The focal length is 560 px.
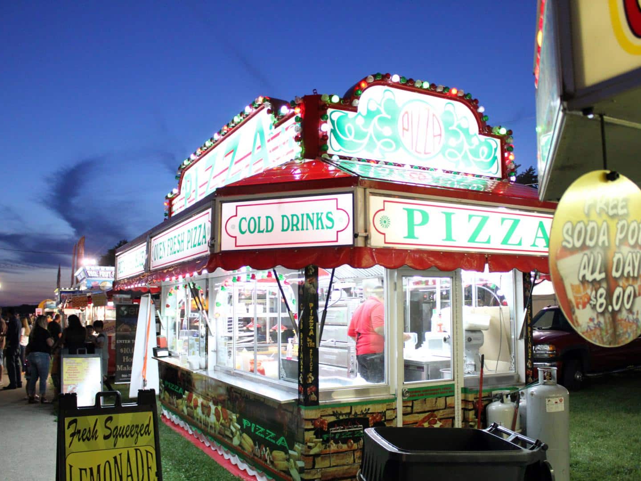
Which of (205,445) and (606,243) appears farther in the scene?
(205,445)

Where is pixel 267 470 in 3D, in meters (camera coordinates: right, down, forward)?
(-0.62, 2.67, 6.49)

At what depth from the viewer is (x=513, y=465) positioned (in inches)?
124

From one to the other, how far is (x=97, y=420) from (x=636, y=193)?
159 inches

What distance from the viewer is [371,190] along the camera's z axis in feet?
18.9

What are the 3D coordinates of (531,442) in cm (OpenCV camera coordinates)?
(131, 126, 343)

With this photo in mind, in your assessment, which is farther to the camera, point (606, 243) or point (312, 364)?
point (312, 364)

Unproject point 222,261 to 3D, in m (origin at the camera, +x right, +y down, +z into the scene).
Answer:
(-1.04, 0.22, 5.94)

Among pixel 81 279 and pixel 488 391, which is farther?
pixel 81 279

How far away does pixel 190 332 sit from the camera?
393 inches

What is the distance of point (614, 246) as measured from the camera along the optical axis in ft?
7.04

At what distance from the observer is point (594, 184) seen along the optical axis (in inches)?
84.5

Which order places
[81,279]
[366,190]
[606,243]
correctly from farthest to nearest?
[81,279] → [366,190] → [606,243]

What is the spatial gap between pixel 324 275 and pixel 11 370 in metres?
11.0

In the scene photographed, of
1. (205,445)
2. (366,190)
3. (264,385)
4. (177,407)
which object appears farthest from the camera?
(177,407)

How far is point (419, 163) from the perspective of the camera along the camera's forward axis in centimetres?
756

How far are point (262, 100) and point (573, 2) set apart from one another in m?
6.81

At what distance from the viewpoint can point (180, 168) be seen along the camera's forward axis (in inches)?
489

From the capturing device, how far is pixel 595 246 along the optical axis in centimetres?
215

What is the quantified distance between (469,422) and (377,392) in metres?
1.42

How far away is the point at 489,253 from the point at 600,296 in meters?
4.34

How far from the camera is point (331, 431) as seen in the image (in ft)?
19.3

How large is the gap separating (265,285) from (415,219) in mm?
2909
